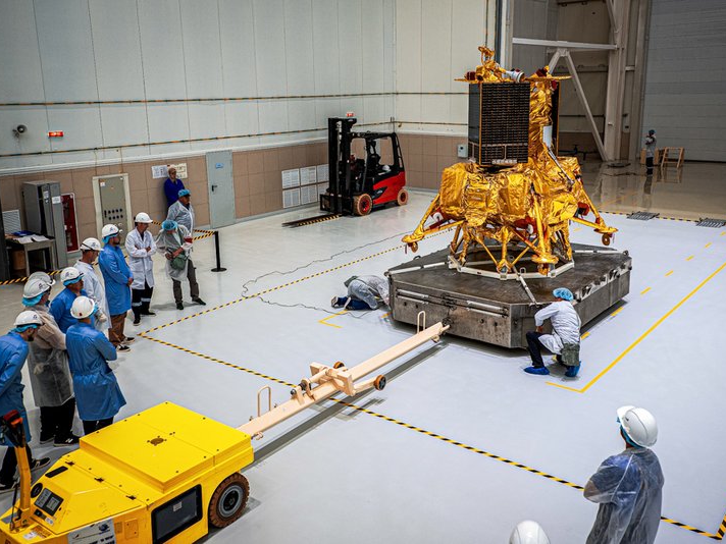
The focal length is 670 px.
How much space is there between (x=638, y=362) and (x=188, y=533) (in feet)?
20.0

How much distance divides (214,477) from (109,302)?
4418 millimetres

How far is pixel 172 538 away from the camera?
5.15 metres

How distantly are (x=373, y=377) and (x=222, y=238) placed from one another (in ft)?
29.1

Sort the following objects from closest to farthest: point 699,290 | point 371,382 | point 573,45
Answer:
point 371,382, point 699,290, point 573,45

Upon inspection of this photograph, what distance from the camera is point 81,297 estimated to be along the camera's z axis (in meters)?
6.09

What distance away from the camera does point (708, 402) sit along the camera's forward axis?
757 centimetres

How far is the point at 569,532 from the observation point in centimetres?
541

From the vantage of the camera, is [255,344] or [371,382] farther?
[255,344]

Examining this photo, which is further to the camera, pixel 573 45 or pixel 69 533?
pixel 573 45

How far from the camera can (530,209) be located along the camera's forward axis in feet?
32.5

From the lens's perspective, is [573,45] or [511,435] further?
[573,45]

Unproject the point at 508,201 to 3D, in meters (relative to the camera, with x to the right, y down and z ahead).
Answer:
(2.14, -1.04, 9.86)

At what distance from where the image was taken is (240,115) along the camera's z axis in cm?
1733

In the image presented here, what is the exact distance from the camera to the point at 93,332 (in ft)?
19.9

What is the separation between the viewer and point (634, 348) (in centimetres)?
916

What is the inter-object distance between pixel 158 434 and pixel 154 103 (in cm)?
1144

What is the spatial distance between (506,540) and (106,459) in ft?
10.6

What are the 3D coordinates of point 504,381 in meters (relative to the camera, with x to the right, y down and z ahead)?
(1.73, 1.34, 8.23)

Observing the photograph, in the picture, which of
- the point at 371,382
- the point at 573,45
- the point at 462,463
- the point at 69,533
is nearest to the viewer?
the point at 69,533

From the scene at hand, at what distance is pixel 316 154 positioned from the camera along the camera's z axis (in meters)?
19.9

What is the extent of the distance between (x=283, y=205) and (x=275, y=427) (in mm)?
12599

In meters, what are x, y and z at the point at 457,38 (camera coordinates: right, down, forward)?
(2.92, -7.24, 20.81)
